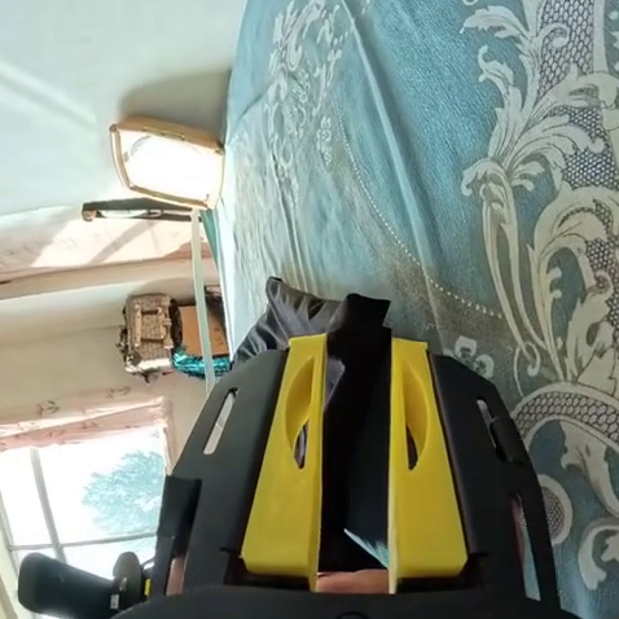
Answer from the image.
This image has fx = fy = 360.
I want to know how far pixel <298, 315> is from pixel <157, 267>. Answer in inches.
~102.5in
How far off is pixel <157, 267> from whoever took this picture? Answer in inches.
It's roughly 107.7in from the lens.
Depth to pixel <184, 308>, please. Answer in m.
Looks like 3.186m.
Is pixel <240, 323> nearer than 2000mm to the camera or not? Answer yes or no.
yes
